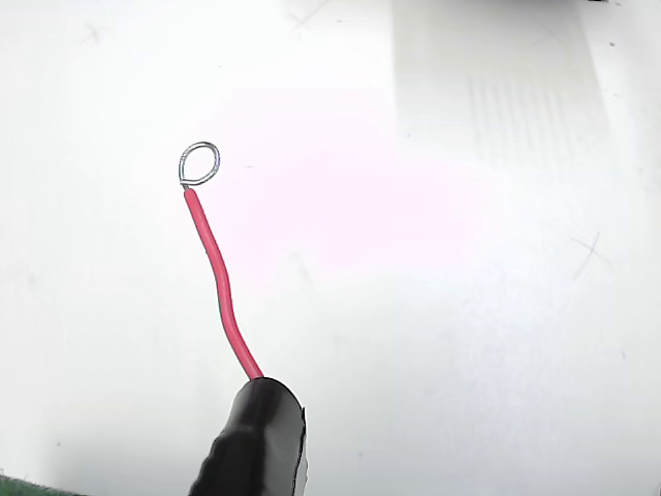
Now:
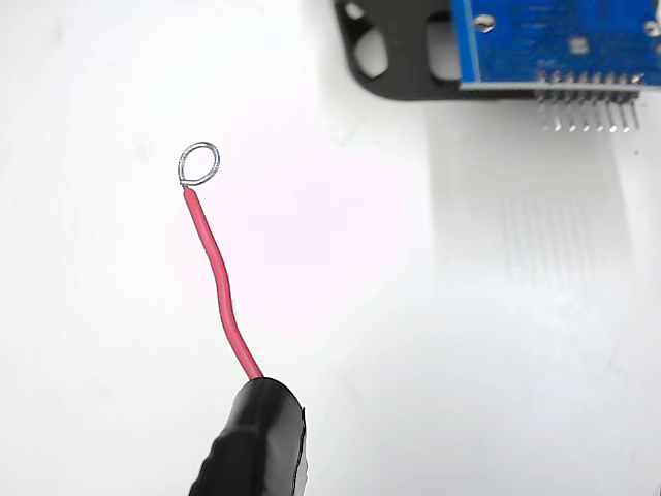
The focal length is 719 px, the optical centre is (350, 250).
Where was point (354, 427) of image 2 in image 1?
[323, 309]
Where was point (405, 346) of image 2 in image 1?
[382, 225]
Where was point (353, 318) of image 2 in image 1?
[326, 195]
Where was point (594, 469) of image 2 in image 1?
[591, 370]
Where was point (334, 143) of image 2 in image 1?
[313, 29]
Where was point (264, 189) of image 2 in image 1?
[238, 69]
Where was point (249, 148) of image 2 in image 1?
[225, 31]
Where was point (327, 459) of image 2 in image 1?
[291, 345]
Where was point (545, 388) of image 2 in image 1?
[536, 278]
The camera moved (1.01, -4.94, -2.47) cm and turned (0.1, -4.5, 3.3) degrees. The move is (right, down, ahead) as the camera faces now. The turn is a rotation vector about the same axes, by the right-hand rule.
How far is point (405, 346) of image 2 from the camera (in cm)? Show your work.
Match in image 1: (382, 225)
Lens distortion: small
Corrected for the turn = (382, 225) rotated by (-0.1, 4.5, -3.3) degrees = (437, 223)
Shift in y = 223 − 346 = -123 px
Pixels from centre = 223 − 250 = -27 px
Depth = (focal length × move down − pixels from centre × move ahead) ÷ shift = (719 × (-4.94) − (-27) × (-2.47)) ÷ (-123) = (-3551.86 − 66.69) ÷ (-123) = -3618.55 ÷ (-123) = 29.4 cm
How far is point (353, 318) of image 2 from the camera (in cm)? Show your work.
Match in image 1: (326, 195)
Lens distortion: small
Corrected for the turn = (326, 195) rotated by (-0.1, 4.5, -3.3) degrees = (379, 196)
Shift in y = 196 − 318 = -122 px
Pixels from centre = 196 − 250 = -54 px
Depth = (focal length × move down − pixels from centre × move ahead) ÷ shift = (719 × (-4.94) − (-54) × (-2.47)) ÷ (-122) = (-3551.86 − 133.38) ÷ (-122) = -3685.24 ÷ (-122) = 30.2 cm
